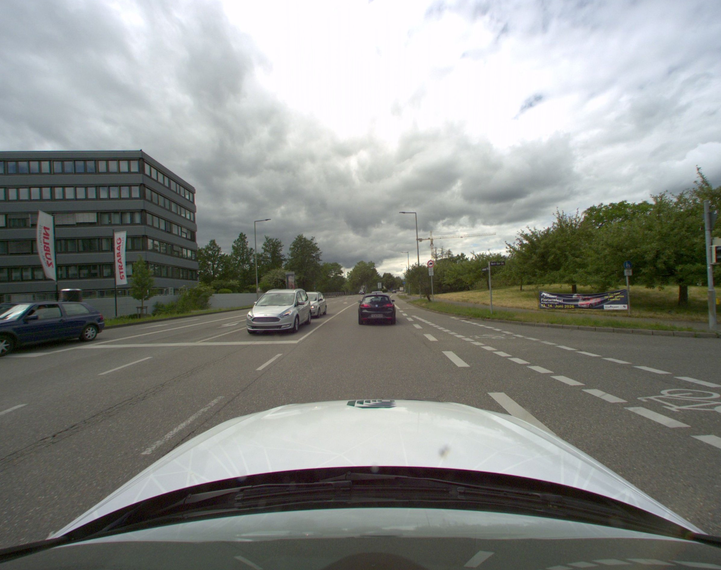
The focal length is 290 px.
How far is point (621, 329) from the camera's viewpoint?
10142 millimetres

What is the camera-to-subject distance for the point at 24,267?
37.8 metres

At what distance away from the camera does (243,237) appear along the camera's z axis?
74.4 m

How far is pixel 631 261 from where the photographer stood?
13.9 meters

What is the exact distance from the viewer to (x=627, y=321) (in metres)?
11.0

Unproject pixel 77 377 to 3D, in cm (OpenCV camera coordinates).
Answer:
(-534, 173, 562)

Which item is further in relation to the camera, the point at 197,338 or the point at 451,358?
the point at 197,338

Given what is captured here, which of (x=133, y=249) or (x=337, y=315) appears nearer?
(x=337, y=315)

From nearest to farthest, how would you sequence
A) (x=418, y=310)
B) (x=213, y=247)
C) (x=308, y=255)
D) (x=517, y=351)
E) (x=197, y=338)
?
(x=517, y=351) < (x=197, y=338) < (x=418, y=310) < (x=308, y=255) < (x=213, y=247)

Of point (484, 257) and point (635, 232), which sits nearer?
point (635, 232)

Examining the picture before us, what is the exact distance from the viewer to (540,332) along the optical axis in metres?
10.2

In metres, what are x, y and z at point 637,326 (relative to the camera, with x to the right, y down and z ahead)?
(9.83, 1.47, 10.12)

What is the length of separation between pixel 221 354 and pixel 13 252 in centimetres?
5093

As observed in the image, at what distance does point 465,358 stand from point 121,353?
8812 millimetres

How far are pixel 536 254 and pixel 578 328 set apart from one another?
11.8 m

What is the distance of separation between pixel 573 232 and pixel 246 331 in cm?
2453

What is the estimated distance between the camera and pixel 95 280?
3812 centimetres

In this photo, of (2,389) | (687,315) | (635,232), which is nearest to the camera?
(2,389)

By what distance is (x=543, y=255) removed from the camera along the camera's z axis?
22.4m

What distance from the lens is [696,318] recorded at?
40.9ft

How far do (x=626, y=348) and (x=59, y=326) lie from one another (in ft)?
53.4

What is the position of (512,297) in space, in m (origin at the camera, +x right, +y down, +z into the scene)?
(13.09, 1.09, 24.84)

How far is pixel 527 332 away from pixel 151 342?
12.7 meters
